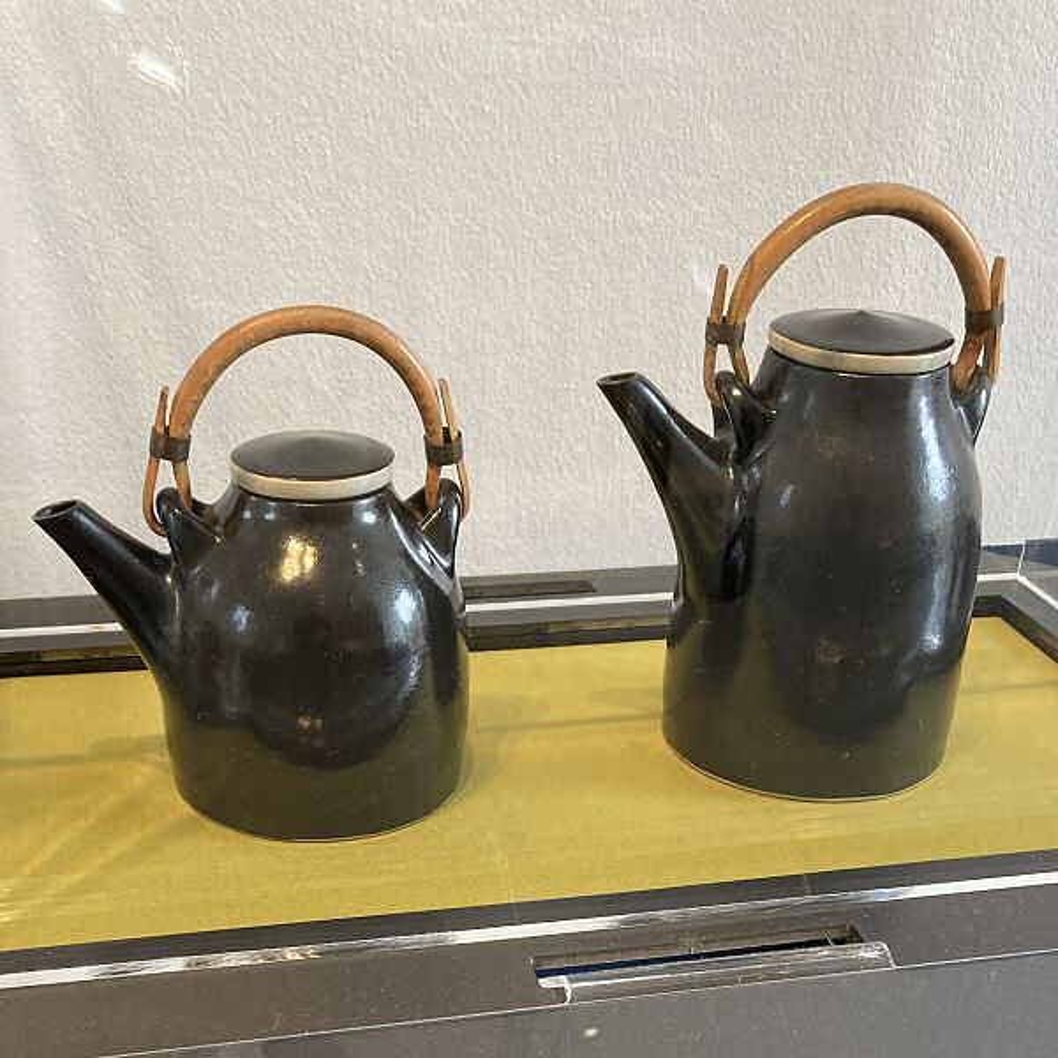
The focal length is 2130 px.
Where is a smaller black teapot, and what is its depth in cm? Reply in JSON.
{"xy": [298, 607], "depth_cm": 87.8}
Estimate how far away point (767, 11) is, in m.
1.127
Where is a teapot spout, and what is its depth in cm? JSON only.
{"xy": [679, 471], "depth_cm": 94.4}
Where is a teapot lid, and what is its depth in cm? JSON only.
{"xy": [861, 341], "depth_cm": 91.7}
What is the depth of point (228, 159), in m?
1.094
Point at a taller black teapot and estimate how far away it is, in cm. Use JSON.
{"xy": [822, 522], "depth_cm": 91.4}
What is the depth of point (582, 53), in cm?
110.8
